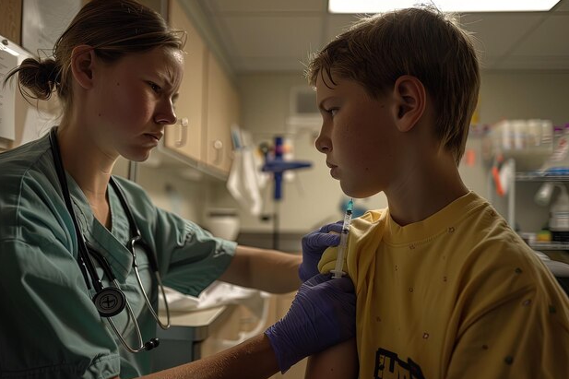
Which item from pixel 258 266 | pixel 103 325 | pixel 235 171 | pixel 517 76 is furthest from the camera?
pixel 235 171

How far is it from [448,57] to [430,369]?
1.40ft

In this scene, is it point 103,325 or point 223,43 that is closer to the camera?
point 103,325

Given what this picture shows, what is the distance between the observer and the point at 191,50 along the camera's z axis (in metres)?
1.51

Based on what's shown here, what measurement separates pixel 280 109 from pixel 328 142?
0.99m

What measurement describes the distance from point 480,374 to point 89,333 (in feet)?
1.64

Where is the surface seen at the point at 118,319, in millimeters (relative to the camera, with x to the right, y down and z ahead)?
(-293, 230, 696)

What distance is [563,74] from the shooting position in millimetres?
669

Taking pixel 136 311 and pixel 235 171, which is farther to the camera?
pixel 235 171

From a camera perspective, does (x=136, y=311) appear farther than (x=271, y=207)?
No

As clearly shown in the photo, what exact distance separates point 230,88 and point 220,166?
0.43 meters

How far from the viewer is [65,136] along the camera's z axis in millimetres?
727

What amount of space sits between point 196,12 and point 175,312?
3.08 ft

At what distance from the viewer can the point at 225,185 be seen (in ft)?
8.78

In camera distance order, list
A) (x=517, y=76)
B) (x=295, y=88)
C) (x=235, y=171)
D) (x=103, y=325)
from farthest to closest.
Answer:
(x=235, y=171) > (x=295, y=88) > (x=517, y=76) > (x=103, y=325)

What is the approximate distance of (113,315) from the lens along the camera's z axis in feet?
2.04

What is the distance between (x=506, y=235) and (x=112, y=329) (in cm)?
61

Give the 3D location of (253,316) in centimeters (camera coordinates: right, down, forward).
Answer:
(-9, 36, 111)

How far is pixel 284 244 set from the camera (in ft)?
6.61

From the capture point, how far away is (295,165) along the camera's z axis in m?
1.89

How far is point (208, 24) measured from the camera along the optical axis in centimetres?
136

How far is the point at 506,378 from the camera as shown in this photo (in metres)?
0.43

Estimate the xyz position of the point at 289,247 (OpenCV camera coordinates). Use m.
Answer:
(0.02, 0.28, 1.93)
